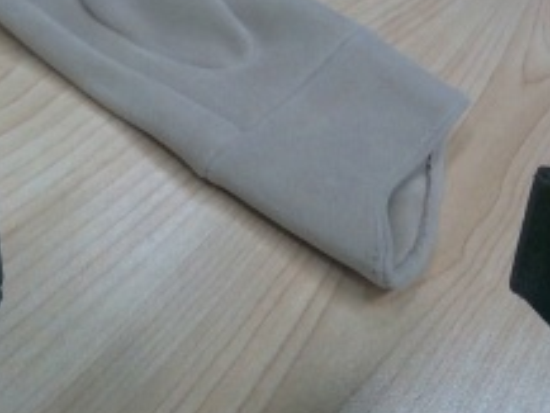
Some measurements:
the surface at 269,234/the mid glove at 201,54 farther from lens ... mid glove at 201,54
the surface at 21,171/the surface at 520,165 closer to camera ... surface at 21,171
sensor-to-surface at 224,72 distance (centimetres) ... 18.9
depth order the surface at 383,107 vs the surface at 178,350 - farther ... surface at 383,107
the surface at 503,148 camera depth (centimetres) ... 19.6
the surface at 224,72 to the mid glove at 201,54 straight line (centimetres) ... 1.1
